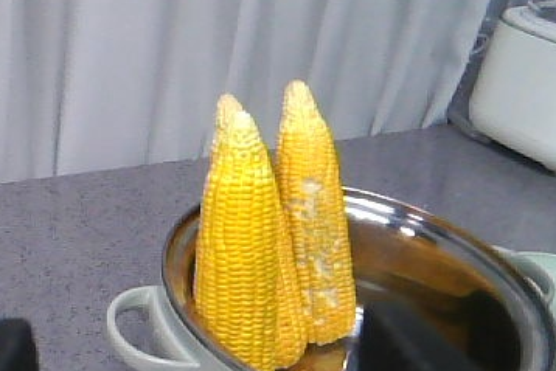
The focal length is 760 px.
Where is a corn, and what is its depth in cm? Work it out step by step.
Location: (308, 166)
Edge pixels: (294, 81), (332, 340)
Span in the image = sqrt((332 - 294)^2 + (340 - 81)^2) = 262 px
Physical span: about 18.2 cm
Depth = focal length * physical span / span in the image = 760 * 18.2 / 262 = 52.8 cm
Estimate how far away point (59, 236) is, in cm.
72.1
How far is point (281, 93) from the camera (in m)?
0.932
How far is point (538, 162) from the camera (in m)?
1.018
